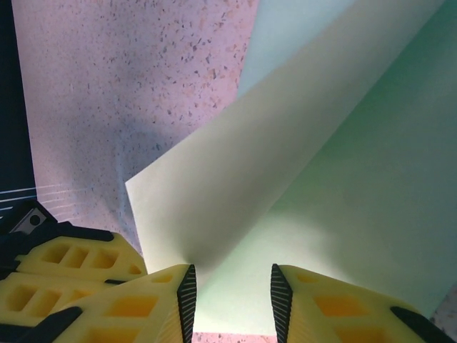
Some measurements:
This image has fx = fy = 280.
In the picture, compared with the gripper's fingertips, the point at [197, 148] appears higher.
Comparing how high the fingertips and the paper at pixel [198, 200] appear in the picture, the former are lower.
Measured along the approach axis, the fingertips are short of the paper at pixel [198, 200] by 26mm.
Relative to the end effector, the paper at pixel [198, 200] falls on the left.
